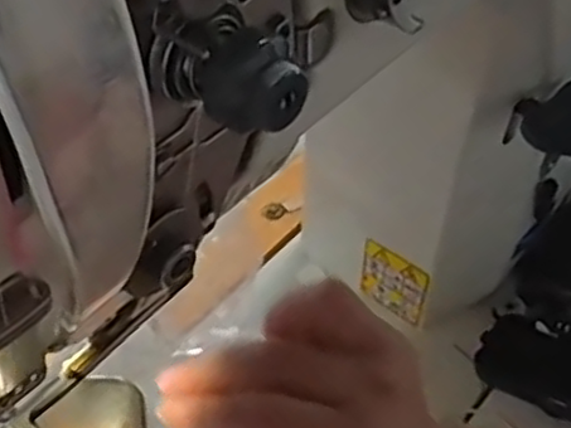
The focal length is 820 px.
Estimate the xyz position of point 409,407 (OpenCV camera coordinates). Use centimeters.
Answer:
(4.7, 7.3, 31.1)

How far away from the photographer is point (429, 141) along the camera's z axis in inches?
17.66

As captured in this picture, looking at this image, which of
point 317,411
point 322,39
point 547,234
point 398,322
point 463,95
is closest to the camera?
point 322,39

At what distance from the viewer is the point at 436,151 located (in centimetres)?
45.0

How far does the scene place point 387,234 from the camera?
51.8 centimetres

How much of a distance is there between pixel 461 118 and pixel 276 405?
0.20 m

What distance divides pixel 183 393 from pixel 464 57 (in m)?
0.21

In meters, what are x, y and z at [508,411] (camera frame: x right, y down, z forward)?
(0.140, 0.123, 0.508)

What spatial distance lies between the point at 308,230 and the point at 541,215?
159 mm

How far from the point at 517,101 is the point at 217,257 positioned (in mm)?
208

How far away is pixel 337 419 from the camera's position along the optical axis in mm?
292

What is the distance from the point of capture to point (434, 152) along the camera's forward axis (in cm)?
45.2

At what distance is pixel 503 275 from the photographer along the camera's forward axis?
1.826 ft

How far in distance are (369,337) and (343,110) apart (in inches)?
7.71

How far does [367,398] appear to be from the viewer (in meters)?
0.30

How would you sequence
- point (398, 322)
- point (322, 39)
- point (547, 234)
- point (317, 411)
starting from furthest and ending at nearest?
point (547, 234), point (398, 322), point (317, 411), point (322, 39)

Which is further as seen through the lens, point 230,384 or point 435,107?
point 435,107

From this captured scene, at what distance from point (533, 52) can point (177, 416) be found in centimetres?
23.4

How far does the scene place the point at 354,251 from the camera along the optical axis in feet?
1.82

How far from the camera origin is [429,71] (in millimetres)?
412

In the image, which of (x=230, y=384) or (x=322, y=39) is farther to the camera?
(x=230, y=384)

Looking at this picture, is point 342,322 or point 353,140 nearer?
point 342,322

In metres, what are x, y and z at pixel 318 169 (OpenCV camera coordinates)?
(0.021, -0.029, 0.520)
